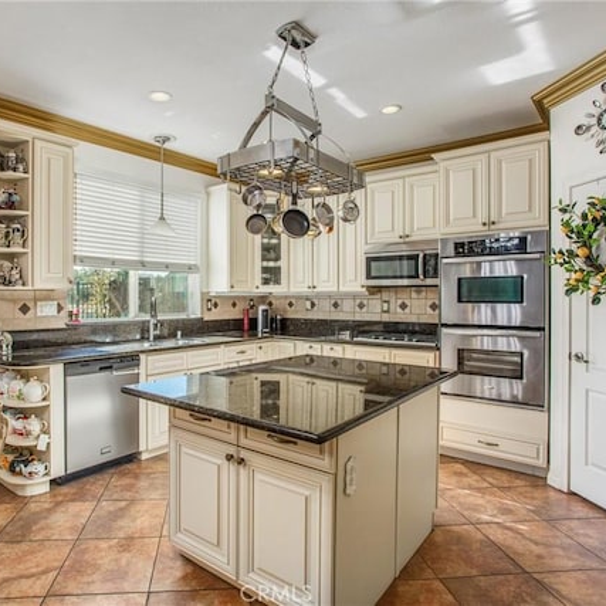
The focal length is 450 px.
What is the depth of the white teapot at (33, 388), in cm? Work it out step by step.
Edge pixels: (35, 376), (35, 403)
Physical span ≈ 17.1 cm
Span in pixels = 403 - 376 = 27 px
Distance from the camera = focal length * physical span / span in pixels = 450 * 17.1 / 27 = 285.0 cm
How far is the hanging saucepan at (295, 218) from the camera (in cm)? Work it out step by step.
Edge pixels: (295, 193), (295, 238)
Physical span ≈ 20.4 cm
Span in pixels = 238 - 193 = 45 px
Distance from the camera = focal length * physical span / span in pixels = 450 * 20.4 / 45 = 204.0 cm
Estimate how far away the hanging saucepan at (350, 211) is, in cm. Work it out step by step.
Edge pixels: (349, 195), (349, 223)
Physical span ≈ 14.0 cm
Span in pixels = 223 - 195 = 28 px
Distance from the camera = focal length * physical span / span in pixels = 450 * 14.0 / 28 = 225.0 cm
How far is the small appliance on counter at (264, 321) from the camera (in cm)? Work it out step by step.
Edge pixels: (263, 304), (263, 337)
Physical span ≈ 37.0 cm
Span in pixels = 337 - 304 = 33 px
Distance from the camera = focal length * physical span / span in pixels = 450 * 37.0 / 33 = 504.5 cm
